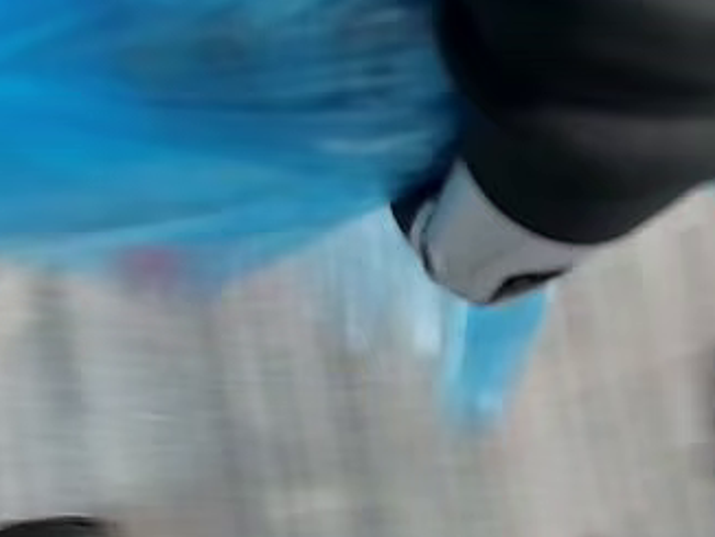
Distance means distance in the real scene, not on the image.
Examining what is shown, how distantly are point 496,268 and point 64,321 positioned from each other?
1.683ft

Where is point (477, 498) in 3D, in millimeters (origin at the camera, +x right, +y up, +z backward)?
(128, -239, -709)

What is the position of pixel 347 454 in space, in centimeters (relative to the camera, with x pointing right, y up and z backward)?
(-0.6, -17.5, -64.2)

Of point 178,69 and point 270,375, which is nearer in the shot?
point 178,69

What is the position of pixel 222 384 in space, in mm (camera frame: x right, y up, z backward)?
(-115, -100, -592)

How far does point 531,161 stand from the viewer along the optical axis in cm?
7.0

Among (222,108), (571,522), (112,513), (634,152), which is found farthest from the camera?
(571,522)

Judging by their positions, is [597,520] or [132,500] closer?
[132,500]

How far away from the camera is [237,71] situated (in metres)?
0.09

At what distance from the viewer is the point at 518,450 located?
73.3cm

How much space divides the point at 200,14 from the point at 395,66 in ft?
0.08

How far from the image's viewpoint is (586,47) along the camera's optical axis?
0.05 metres

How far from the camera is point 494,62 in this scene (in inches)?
2.47

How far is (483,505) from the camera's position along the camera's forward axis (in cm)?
71.2

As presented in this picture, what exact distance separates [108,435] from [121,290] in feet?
0.38

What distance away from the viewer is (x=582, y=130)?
6.2 centimetres

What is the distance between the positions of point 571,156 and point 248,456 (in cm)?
57.7

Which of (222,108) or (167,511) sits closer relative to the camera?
(222,108)

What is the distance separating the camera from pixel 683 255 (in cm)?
83.5

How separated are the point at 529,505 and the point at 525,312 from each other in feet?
2.12

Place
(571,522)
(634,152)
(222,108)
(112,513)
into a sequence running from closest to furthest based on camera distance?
(634,152) < (222,108) < (112,513) < (571,522)

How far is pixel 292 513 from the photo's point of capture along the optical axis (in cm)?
62.0

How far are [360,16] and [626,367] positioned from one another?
31.49 inches
